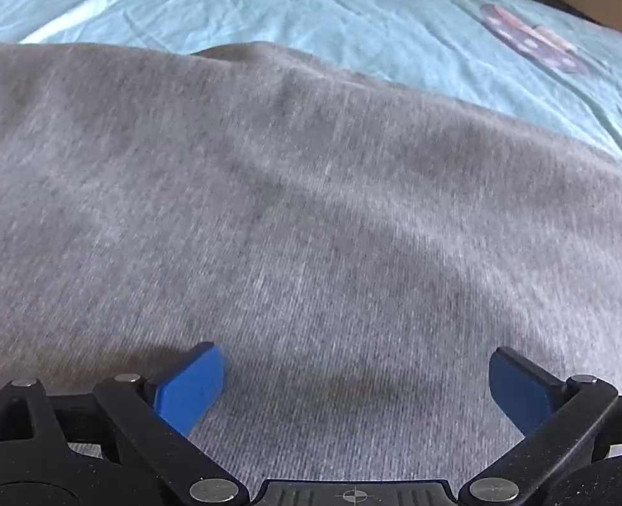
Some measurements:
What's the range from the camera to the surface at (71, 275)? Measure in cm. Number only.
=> 16.8
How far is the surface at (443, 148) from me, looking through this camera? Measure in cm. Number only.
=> 23.0
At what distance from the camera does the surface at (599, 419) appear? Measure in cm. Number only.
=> 7.4
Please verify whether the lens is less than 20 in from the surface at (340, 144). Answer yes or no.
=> Yes
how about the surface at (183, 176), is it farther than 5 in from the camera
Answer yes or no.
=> Yes
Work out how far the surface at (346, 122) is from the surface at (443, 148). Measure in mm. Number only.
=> 51
